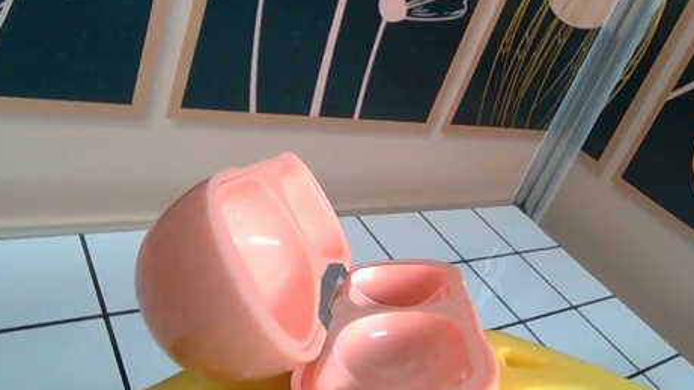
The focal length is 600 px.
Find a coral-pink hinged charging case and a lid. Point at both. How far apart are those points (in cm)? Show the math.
Coral-pink hinged charging case: at (393, 369), depth ≈ 7.0 cm
Lid: at (243, 264), depth ≈ 6.4 cm
Gap across the image ≈ 2.1 cm
Depth gap = 7.0 - 6.4 = 0.6 cm
Straight-line distance = sqrt(gap across the image^2 + depth gap^2) = sqrt(2.1^2 + 0.6^2) = 2.2 cm
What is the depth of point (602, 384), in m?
0.071
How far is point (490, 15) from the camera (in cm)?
70.5
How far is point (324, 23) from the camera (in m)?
0.585
